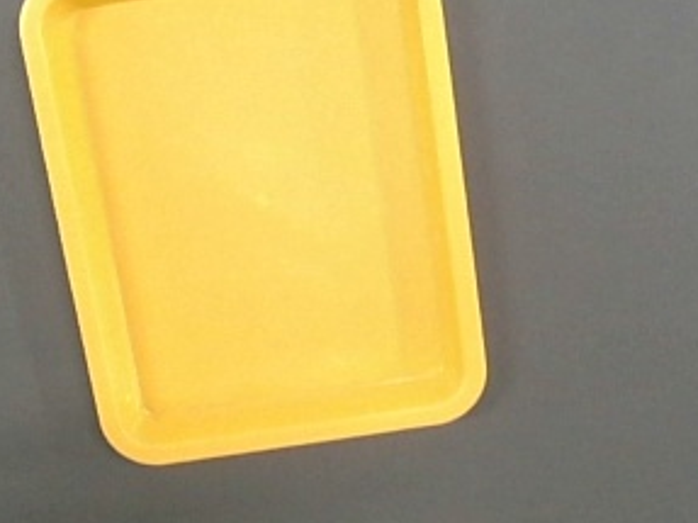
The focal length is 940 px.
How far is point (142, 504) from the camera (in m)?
0.69
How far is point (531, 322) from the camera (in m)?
0.66
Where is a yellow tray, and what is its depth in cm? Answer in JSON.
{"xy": [246, 103], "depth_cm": 62.8}
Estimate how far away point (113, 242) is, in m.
0.65
